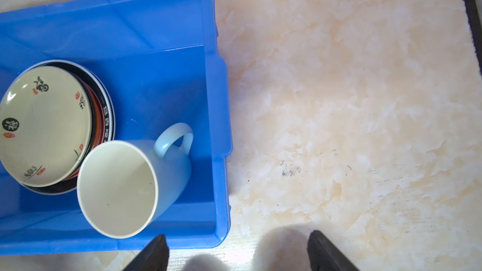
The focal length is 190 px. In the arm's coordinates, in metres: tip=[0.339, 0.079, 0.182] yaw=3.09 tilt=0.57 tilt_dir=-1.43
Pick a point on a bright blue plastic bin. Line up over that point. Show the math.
Bright blue plastic bin: at (141, 35)
Spot straight below the gripper: (251, 186)
Offset right in the picture ≈ -0.144 m
Offset up in the picture ≈ 0.192 m
Picture right, in the arm's axes = (cos(yaw), sin(yaw)) = (cos(3.09), sin(3.09)) = (-0.999, 0.052)
Picture up, in the arm's axes = (-sin(yaw), cos(yaw)) = (-0.052, -0.999)
Move = offset right × picture right + offset up × picture up = -0.144 × (-0.999, 0.052) + 0.192 × (-0.052, -0.999) = (0.134, -0.199) m
Goal = tip + move = (0.339, 0.079) + (0.134, -0.199) = (0.473, -0.120) m
Length of the move = √(0.134² + (-0.199)²) = 0.240 m
Lined up before the move (within 0.02 m)? 0.240 ≥ 0.02, so no
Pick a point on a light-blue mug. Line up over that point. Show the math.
Light-blue mug: at (110, 186)
Spot straight below the gripper: (251, 186)
Offset right in the picture ≈ -0.150 m
Offset up in the picture ≈ 0.009 m
Picture right, in the arm's axes = (cos(yaw), sin(yaw)) = (cos(3.09), sin(3.09)) = (-0.999, 0.052)
Picture up, in the arm's axes = (-sin(yaw), cos(yaw)) = (-0.052, -0.999)
Move = offset right × picture right + offset up × picture up = -0.150 × (-0.999, 0.052) + 0.009 × (-0.052, -0.999) = (0.149, -0.017) m
Goal = tip + move = (0.339, 0.079) + (0.149, -0.017) = (0.488, 0.062) m
Length of the move = √(0.149² + (-0.017)²) = 0.150 m
Lined up before the move (within 0.02 m)? 0.150 ≥ 0.02, so no
